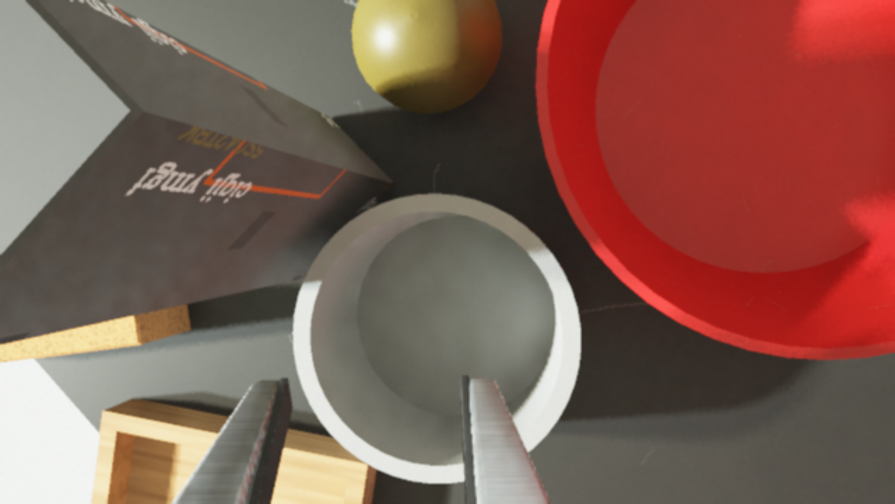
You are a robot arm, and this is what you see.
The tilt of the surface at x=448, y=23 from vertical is 67 degrees.
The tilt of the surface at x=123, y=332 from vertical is 90 degrees.
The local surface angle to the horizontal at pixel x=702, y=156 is 0 degrees.
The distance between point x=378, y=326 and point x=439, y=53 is 3.3 inches.
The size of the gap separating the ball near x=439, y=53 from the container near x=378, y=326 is 0.9 inches.
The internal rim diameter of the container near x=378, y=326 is 2.4 inches.
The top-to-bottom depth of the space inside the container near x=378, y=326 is 1.7 inches.
